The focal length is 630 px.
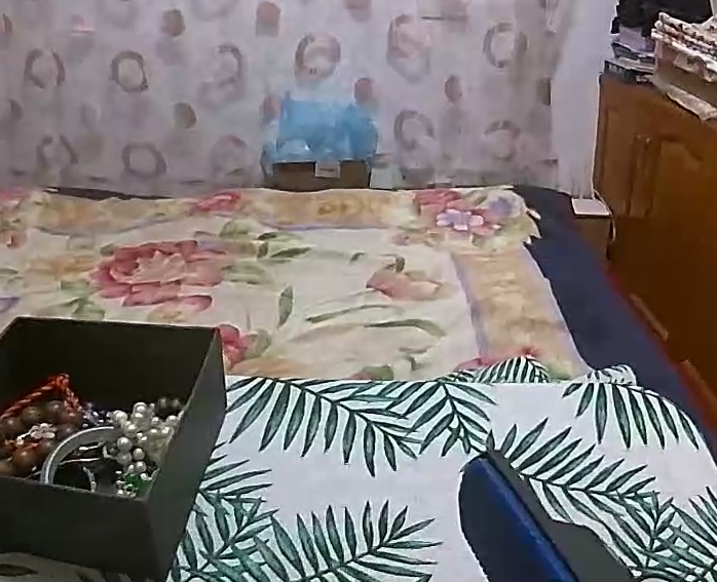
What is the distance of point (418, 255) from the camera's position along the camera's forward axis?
4.078 ft

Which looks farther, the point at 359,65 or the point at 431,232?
the point at 359,65

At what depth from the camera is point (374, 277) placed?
45.26 inches

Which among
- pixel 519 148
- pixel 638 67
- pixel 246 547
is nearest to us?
pixel 246 547

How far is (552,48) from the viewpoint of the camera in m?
1.979

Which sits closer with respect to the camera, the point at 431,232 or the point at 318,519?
the point at 318,519

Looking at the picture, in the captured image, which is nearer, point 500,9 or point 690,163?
point 690,163

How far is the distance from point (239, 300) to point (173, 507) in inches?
32.56

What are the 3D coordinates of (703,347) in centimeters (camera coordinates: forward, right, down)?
(150.1, 93.0, 14.6)

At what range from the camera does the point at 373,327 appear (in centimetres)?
99.0

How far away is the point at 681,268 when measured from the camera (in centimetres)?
161.4

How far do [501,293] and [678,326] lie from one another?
859 mm

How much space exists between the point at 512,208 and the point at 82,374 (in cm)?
121.3

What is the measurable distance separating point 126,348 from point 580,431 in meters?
0.266

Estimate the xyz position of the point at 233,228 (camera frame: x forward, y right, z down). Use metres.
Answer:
(1.329, -0.265, -0.134)

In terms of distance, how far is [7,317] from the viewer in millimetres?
977

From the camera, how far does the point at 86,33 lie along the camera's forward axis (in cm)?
188.3

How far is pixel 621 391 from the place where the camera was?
380mm

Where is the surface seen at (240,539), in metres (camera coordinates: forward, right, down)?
(0.277, -0.051, 0.116)

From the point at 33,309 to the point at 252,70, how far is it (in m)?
1.282

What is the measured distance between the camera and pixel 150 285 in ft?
3.633

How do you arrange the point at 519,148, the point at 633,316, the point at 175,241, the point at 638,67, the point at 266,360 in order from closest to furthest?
the point at 266,360 → the point at 633,316 → the point at 175,241 → the point at 638,67 → the point at 519,148

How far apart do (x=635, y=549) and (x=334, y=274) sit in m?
0.918
